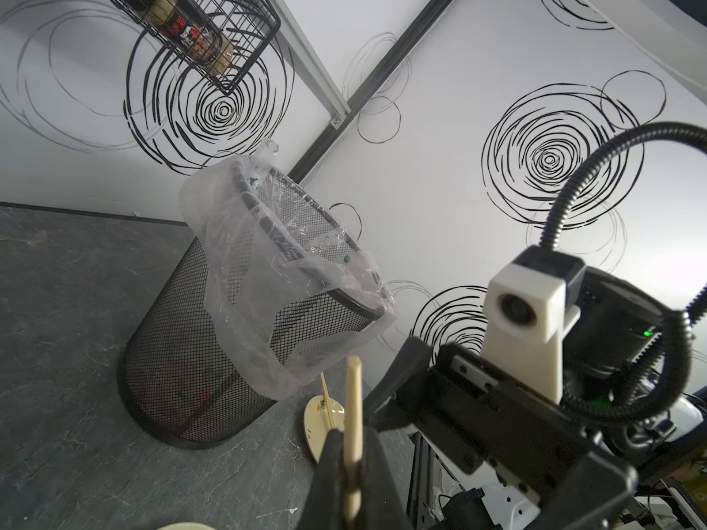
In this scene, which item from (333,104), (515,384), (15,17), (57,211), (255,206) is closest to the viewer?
(515,384)

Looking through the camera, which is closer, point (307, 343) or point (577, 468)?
point (577, 468)

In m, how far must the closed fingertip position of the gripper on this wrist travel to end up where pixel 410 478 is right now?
0.677

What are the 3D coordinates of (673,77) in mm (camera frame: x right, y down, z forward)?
(676, -371, 639)

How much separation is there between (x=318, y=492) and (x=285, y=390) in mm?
239

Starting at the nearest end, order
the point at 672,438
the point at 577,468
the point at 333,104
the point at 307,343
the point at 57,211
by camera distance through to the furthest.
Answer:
1. the point at 577,468
2. the point at 307,343
3. the point at 672,438
4. the point at 57,211
5. the point at 333,104

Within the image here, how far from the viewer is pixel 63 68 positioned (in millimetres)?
356

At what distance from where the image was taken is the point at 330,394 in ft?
2.051

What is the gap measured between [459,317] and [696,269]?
1.596 feet

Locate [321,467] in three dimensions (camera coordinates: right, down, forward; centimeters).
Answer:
(-0.8, 4.7, 7.3)

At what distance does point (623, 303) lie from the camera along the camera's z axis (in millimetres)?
198

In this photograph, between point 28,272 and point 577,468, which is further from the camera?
point 28,272

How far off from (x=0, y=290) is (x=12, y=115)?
0.660 ft

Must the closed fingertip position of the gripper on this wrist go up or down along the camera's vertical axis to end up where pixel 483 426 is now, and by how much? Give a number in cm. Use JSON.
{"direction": "down", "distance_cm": 4.8}

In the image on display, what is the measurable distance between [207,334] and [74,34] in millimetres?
369

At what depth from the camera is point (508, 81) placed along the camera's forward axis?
2.363ft

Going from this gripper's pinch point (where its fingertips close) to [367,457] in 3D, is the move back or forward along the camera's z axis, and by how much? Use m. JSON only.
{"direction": "back", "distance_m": 0.019}

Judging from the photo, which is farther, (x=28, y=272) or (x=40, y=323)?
(x=28, y=272)

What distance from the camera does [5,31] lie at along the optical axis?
303 millimetres

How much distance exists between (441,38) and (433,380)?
831 millimetres

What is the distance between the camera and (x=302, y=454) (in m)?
0.464

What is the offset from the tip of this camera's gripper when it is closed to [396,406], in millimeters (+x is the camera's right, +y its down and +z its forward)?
(32, 46, 123)

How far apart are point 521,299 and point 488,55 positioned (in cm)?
79.4

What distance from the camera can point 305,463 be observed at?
17.91 inches

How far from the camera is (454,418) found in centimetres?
21.2

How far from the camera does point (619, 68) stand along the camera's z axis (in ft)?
2.173

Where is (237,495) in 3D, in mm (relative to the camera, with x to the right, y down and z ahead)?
(-139, 257, 347)
